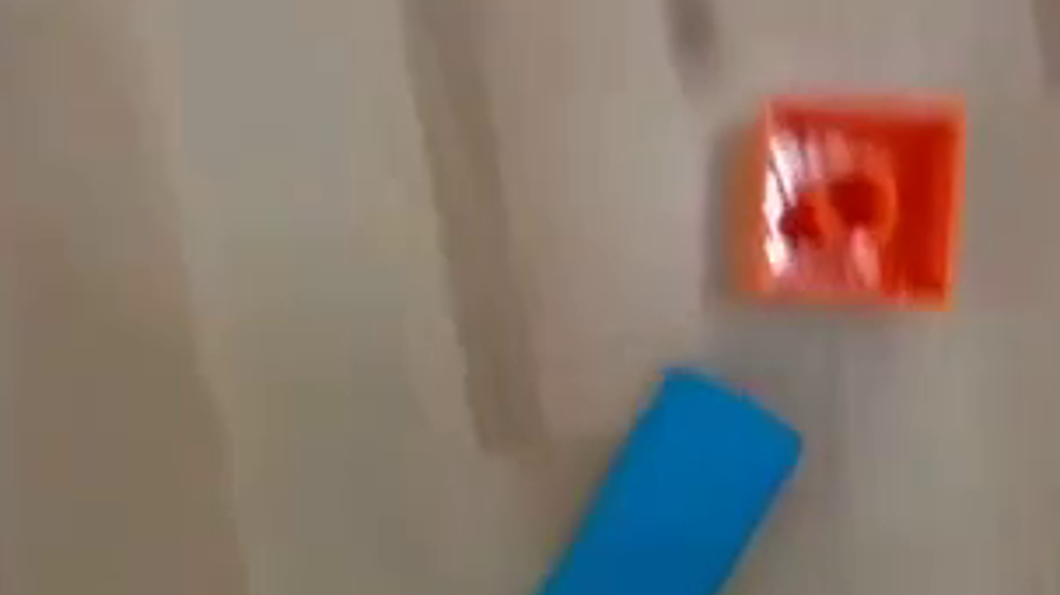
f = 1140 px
Could you tell me whether the small orange cube at (848, 204) would fit into a gap 2 centimetres wide? Answer yes or no.

no

